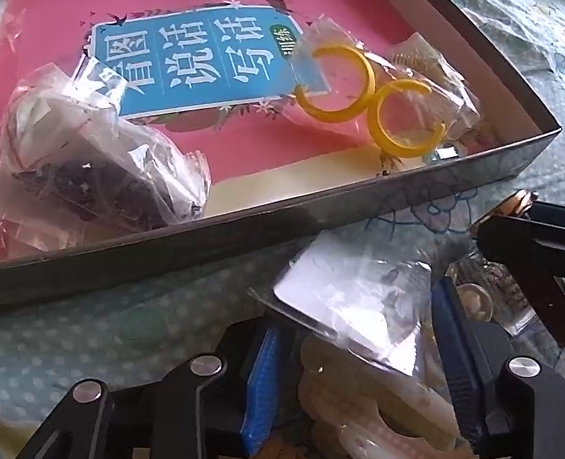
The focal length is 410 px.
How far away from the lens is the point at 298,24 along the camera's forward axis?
224 millimetres

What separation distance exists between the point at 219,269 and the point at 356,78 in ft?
0.439

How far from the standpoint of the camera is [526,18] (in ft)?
1.108

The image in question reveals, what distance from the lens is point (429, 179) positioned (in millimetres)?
151

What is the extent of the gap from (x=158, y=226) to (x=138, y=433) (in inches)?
2.72

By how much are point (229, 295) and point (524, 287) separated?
110mm

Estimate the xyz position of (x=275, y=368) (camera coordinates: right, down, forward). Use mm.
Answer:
(-3, 34, 95)

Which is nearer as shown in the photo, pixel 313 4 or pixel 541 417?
pixel 541 417

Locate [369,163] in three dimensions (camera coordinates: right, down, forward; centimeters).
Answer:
(3.9, -3.0, 18.1)

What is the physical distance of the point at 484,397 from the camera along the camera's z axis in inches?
2.71

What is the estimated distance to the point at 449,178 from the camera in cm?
15.9

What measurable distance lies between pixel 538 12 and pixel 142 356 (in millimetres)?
520

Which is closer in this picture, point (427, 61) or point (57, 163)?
point (57, 163)

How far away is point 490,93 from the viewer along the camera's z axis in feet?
0.690

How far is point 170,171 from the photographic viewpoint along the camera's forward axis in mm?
123

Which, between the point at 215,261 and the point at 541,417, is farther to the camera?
the point at 215,261

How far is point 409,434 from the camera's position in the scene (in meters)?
0.115
